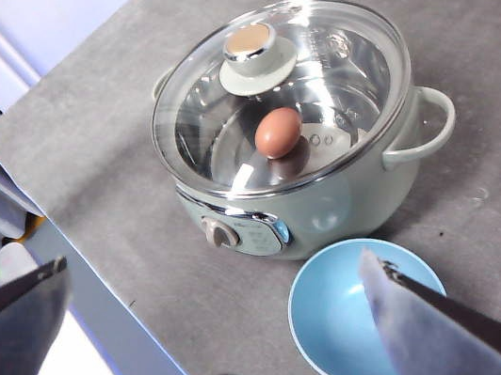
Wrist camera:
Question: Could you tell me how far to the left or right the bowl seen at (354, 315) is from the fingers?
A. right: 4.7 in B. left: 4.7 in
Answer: A.

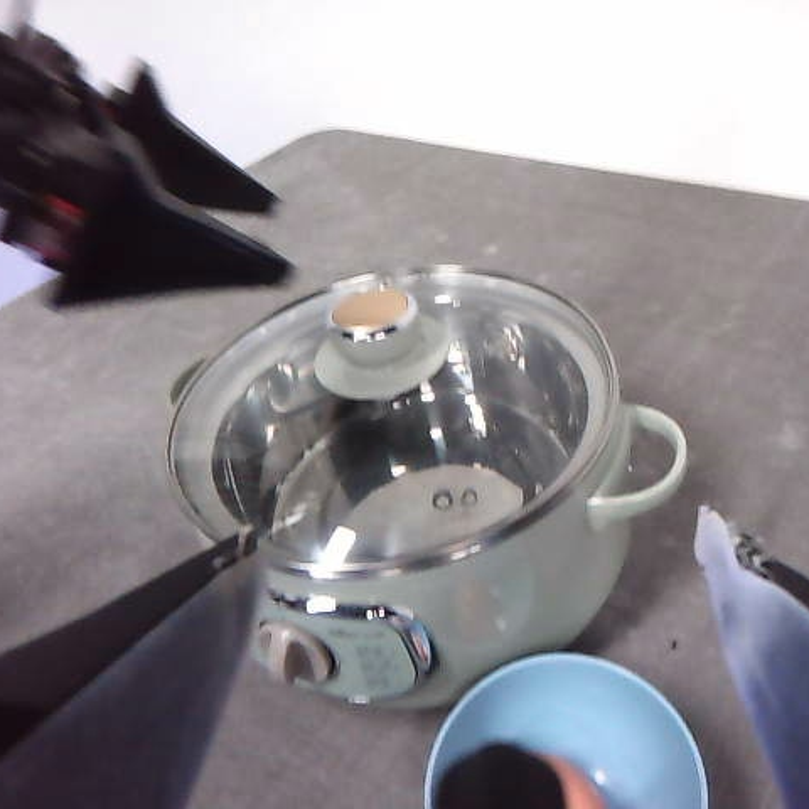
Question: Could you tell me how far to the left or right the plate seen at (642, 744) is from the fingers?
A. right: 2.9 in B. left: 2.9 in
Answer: A.

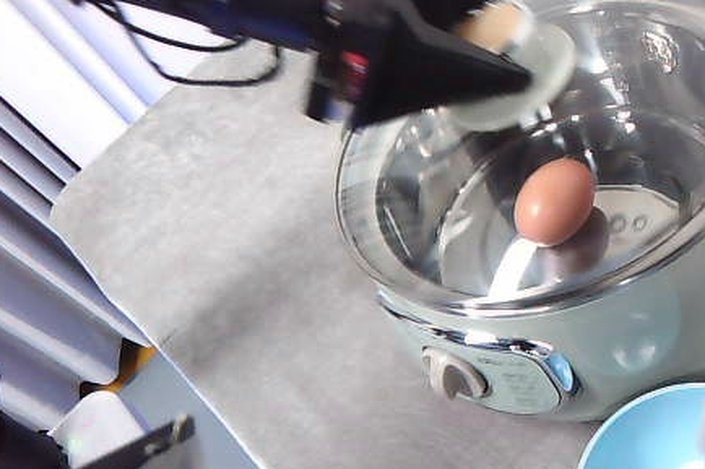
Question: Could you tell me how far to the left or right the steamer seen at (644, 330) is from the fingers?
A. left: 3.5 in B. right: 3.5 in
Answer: B.

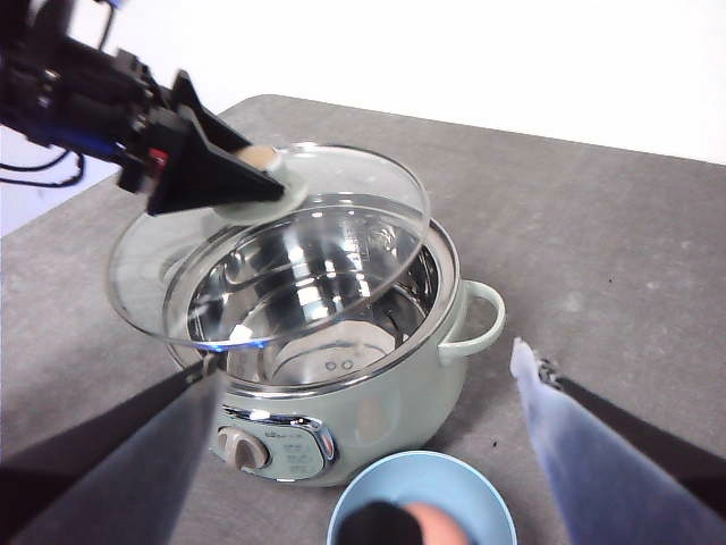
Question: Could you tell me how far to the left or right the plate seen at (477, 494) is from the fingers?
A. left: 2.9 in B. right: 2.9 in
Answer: B.

